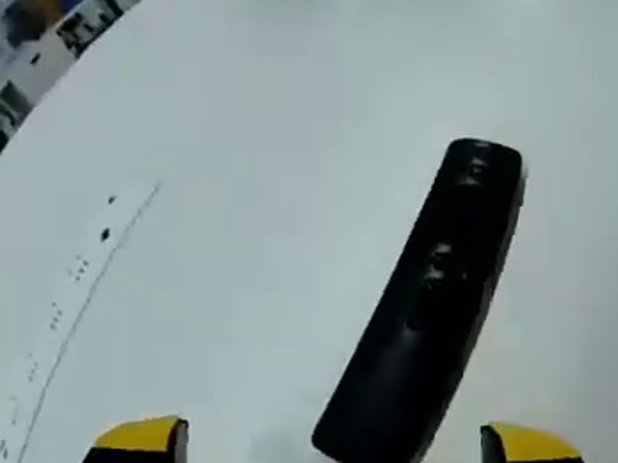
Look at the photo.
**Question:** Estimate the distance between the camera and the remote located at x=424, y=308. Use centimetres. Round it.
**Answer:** roughly 14 centimetres

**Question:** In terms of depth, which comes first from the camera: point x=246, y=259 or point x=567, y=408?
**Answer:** point x=567, y=408

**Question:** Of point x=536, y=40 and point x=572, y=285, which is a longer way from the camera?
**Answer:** point x=536, y=40

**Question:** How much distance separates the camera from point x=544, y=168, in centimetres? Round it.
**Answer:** roughly 16 centimetres

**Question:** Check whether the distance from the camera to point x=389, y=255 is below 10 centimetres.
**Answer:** nope

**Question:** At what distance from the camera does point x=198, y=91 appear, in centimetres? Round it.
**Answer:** roughly 31 centimetres

